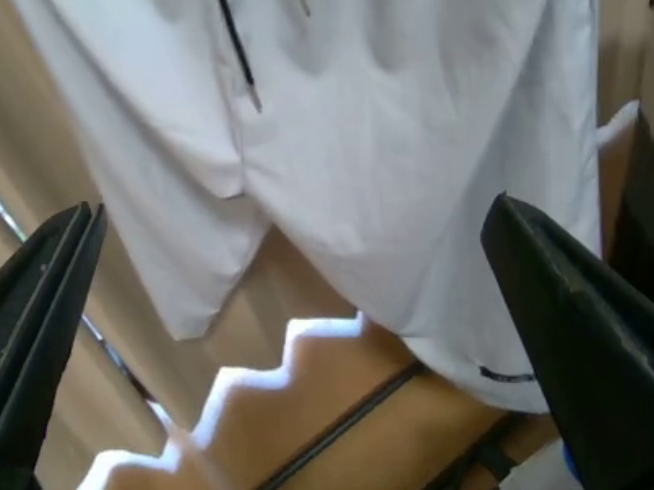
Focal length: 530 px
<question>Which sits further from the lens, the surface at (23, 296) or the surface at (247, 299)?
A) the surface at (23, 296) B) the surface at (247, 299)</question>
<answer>B</answer>
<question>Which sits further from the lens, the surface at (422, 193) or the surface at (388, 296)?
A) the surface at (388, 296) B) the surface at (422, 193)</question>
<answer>A</answer>
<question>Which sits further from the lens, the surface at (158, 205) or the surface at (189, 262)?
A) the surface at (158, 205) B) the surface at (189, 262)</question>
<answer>B</answer>
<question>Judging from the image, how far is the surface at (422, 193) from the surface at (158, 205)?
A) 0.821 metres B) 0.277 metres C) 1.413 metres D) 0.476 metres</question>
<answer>B</answer>
